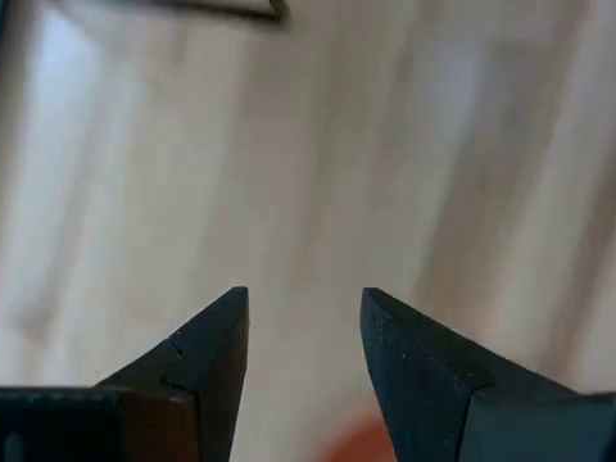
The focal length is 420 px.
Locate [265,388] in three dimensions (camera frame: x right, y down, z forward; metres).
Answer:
(-0.027, 0.098, 0.255)

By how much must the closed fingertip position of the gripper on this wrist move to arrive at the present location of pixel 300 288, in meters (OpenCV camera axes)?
(-0.005, 0.015, 0.143)

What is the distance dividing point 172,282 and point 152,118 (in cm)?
11.0

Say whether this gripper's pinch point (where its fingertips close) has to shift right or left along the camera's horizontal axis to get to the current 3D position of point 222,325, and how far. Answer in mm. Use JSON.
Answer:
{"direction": "left", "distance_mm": 17}

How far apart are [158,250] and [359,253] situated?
0.429 ft

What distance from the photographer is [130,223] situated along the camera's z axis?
0.891 feet

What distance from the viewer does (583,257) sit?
9.00 inches

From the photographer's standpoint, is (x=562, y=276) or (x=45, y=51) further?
(x=45, y=51)

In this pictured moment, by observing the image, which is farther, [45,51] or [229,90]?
[45,51]

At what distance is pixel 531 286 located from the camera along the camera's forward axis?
0.232m

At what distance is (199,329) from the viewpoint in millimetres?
78

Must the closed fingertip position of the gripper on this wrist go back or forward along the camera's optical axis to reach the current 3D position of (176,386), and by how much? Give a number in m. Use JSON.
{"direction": "back", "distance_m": 0.053}

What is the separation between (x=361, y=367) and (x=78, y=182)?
225 mm

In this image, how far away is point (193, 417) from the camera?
5.4 cm

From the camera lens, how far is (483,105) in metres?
0.237

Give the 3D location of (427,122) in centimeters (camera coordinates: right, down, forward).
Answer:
(6.7, -6.1, 24.2)

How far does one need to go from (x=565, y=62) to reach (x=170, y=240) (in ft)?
0.814

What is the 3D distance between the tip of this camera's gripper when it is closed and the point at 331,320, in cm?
14.4

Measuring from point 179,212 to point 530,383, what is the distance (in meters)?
0.236

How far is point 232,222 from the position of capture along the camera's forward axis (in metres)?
0.260

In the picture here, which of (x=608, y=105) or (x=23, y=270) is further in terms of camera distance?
(x=23, y=270)

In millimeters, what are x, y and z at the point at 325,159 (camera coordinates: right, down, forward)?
(10, -43, 251)

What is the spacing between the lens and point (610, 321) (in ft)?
0.742

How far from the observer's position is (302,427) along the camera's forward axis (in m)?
0.251

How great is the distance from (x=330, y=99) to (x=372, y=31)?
0.046m
